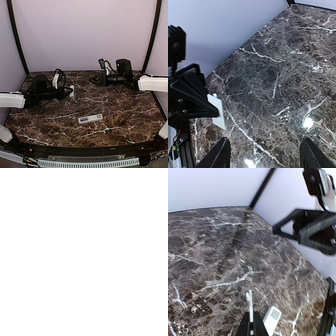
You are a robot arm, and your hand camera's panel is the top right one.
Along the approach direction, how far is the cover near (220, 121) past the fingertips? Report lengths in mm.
Around 79 mm.
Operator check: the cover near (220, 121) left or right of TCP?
Left.
